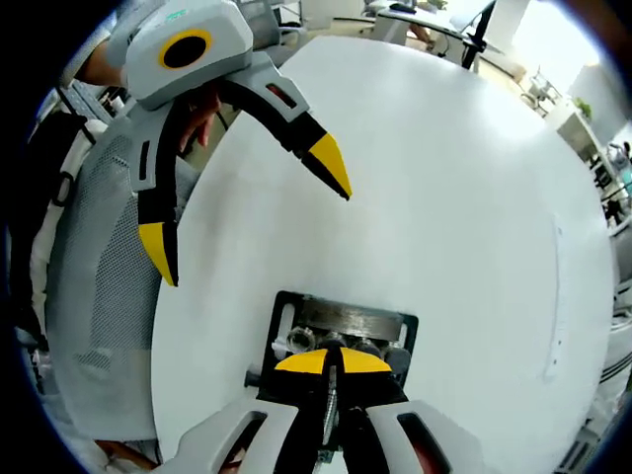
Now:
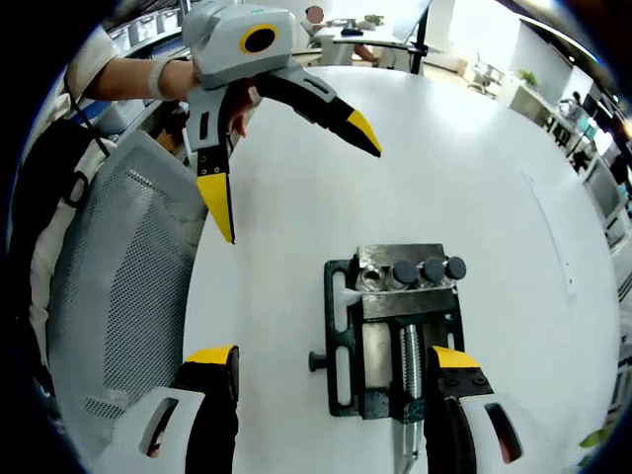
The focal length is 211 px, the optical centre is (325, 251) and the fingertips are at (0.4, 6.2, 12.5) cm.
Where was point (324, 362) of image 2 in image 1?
[257, 382]
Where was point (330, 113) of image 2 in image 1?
[294, 133]
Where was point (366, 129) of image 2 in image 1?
[334, 164]
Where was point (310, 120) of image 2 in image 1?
[274, 137]
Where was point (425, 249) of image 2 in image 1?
[377, 321]
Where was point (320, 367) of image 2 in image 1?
[253, 385]
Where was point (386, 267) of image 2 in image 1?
[325, 330]
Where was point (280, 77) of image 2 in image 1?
[238, 82]
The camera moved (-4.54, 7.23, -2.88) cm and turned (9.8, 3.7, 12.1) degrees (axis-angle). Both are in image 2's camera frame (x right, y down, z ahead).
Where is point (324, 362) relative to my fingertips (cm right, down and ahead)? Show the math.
Same point in image 1: (257, 382)
Lens distortion: too large to triangulate
Depth ≈ 17.0 cm
Right of the camera ≈ -0.1 cm
Down from the camera ≈ 10.0 cm
From the fingertips = (right, down, depth) − fingertips = (-0.1, 10.0, 17.0) − (0.4, 6.2, 12.5) = (-0.5, 3.8, 4.5) cm
If I closed now, would that point be between the fingertips? no
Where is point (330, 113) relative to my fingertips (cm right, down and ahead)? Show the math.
Same point in image 1: (294, 133)
Lens distortion: too large to triangulate
Depth ≈ 16.1 cm
Right of the camera ≈ 0.4 cm
Down from the camera ≈ -12.5 cm
From the fingertips = (right, down, depth) − fingertips = (0.4, -12.5, 16.1) − (0.4, 6.2, 12.5) = (0.0, -18.7, 3.6) cm
If I closed now, would that point be between the fingertips? no
